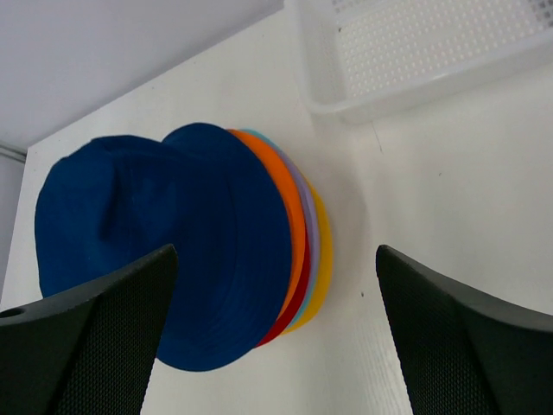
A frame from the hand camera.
What's the camera's distance to pixel (243,332) in centimeters?
Answer: 28.5
Work out how far pixel (87,77) is from the camera's viewpoint. Give it in centimeters.
Answer: 71.4
At what distance from the camera does pixel (408,111) appear in centimeters?
Answer: 44.3
What's the distance from my viewpoint to pixel (238,222) in centimeters?
Answer: 28.3
Answer this for the image: pixel (290,153) closer to the camera than pixel (18,277)?
Answer: yes
What's the depth to pixel (374,309) in centimeters?
Answer: 39.9
What is the Euclidean distance between pixel (18,277) and pixel (408,111) in centimeters?
Answer: 87.9
